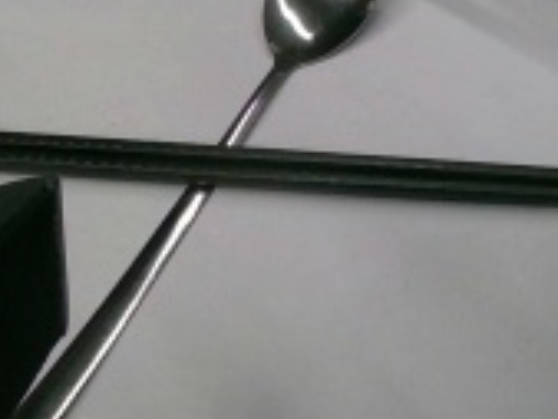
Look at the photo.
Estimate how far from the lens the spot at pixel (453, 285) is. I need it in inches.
6.5

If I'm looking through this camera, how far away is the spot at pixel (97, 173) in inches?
8.0

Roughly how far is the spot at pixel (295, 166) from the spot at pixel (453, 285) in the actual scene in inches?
2.1

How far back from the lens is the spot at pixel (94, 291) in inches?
7.1

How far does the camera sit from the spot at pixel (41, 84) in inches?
9.3

